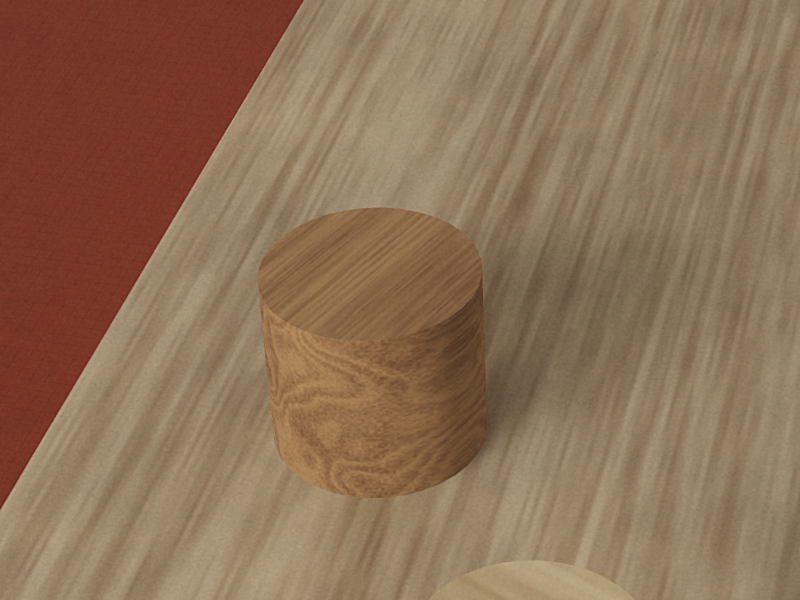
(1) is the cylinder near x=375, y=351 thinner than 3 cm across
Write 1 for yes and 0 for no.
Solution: 0
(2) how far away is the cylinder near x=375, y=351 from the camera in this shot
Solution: Somewhere near 50.9 cm.
